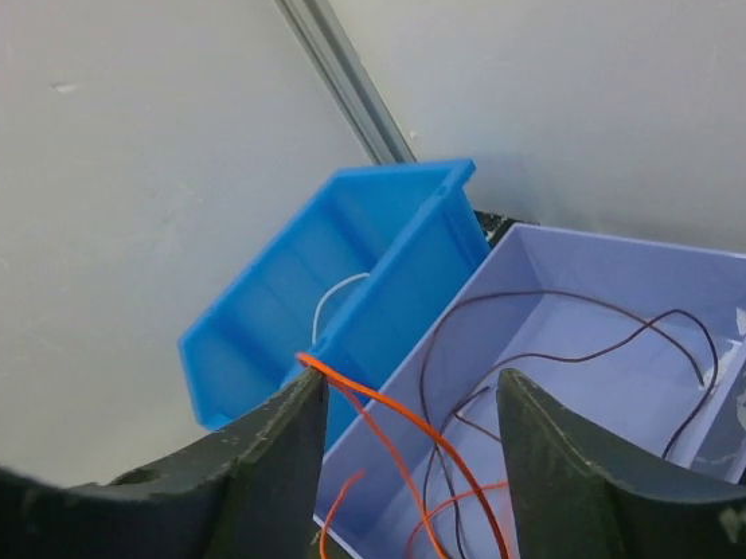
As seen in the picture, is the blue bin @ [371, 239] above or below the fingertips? The blue bin @ [371, 239] appears above the fingertips in the picture.
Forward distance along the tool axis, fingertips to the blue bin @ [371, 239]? The blue bin @ [371, 239]: 28.6 cm.
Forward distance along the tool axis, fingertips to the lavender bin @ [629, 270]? The lavender bin @ [629, 270]: 14.2 cm.
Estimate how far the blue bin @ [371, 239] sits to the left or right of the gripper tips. Roughly 4.0 cm to the left for the blue bin @ [371, 239].
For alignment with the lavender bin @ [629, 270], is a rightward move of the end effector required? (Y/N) Y
